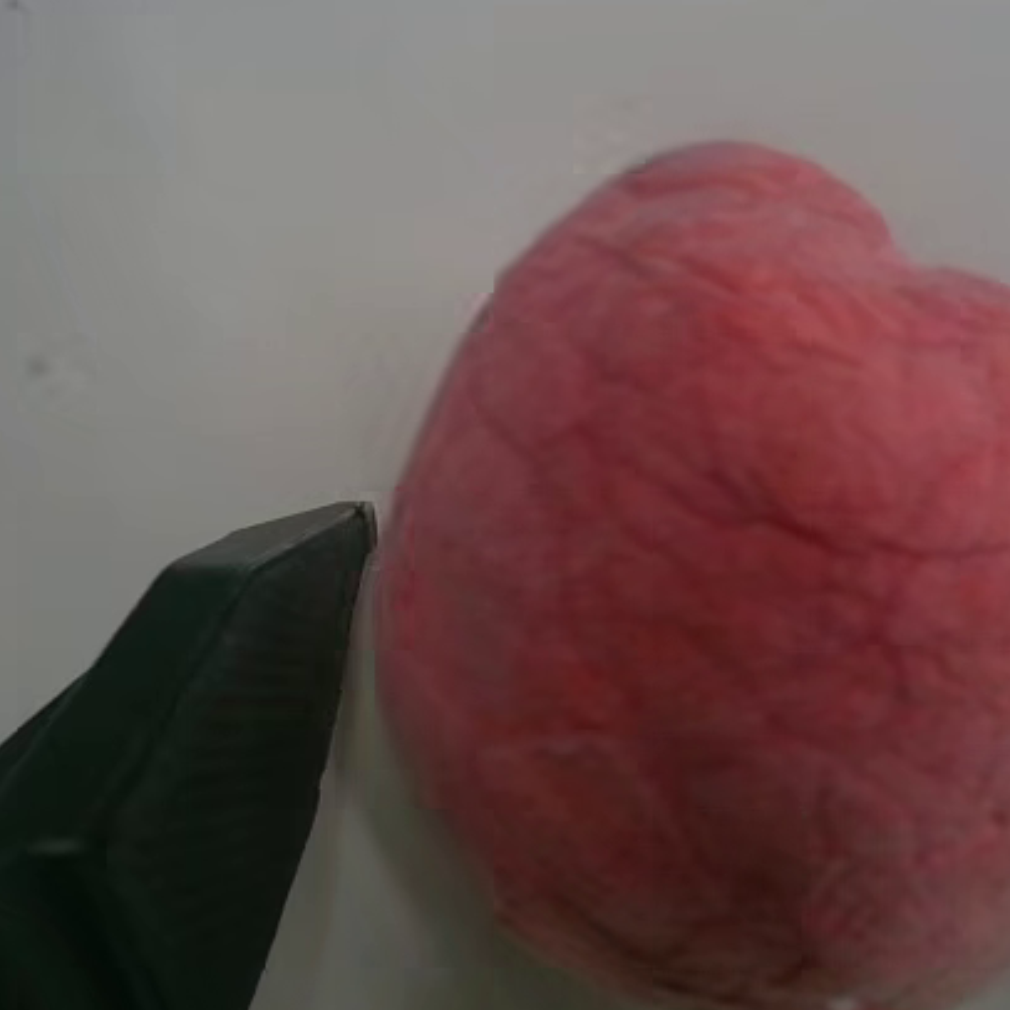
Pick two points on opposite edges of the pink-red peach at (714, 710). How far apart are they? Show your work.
Real size ≈ 5.4 cm
Edge pixels: (565, 959), (976, 276)
Size in pixels = √((976 - 565)² + (959 - 276)²) = 797 px
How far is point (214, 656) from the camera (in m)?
0.065
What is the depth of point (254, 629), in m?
0.071
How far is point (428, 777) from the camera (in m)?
0.068
